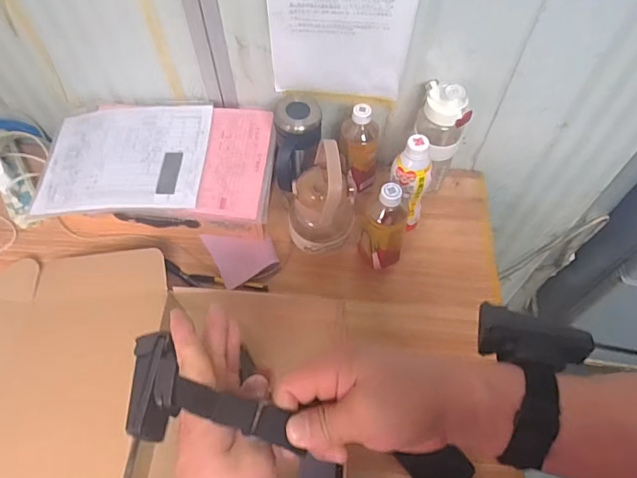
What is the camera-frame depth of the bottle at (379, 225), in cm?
76.3
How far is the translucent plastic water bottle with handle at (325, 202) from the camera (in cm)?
75.4
